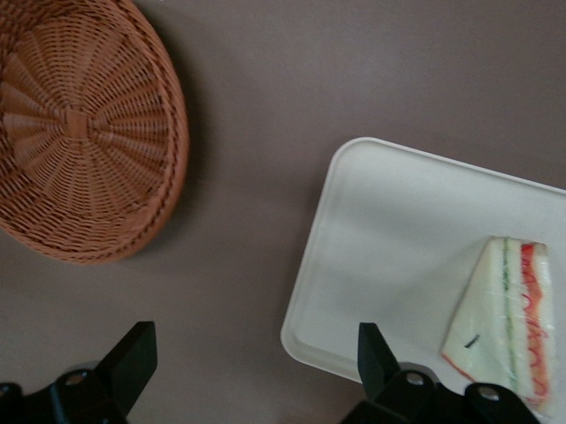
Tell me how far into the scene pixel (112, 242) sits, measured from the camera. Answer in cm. 36.9 centimeters
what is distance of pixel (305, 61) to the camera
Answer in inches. 12.7 inches
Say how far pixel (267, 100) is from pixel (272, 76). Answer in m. 0.023 meters
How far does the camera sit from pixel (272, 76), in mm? 332 millimeters
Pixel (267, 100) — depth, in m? 0.339 meters
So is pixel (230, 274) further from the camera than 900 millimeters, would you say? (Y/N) N
